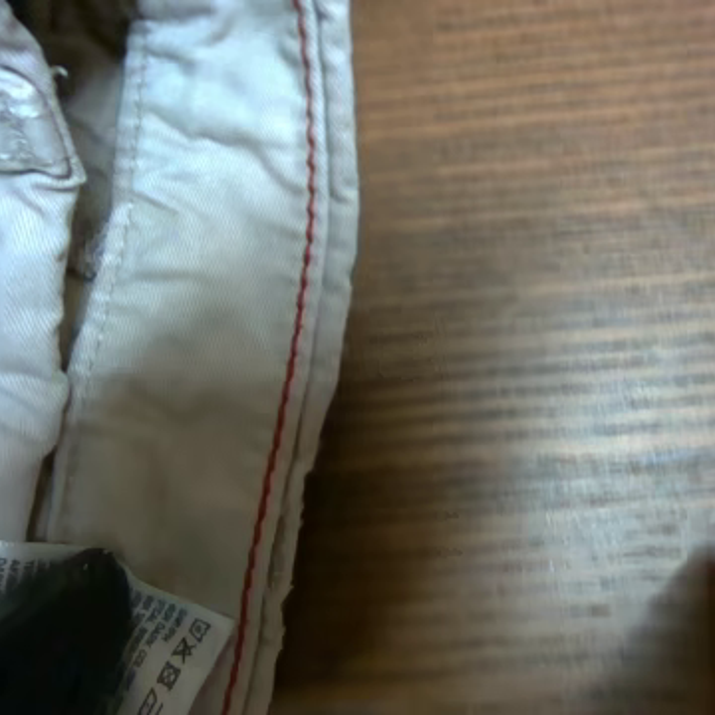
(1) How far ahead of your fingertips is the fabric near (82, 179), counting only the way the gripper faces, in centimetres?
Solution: The fabric near (82, 179) is 2.8 cm ahead.
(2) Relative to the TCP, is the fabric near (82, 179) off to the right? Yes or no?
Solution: no
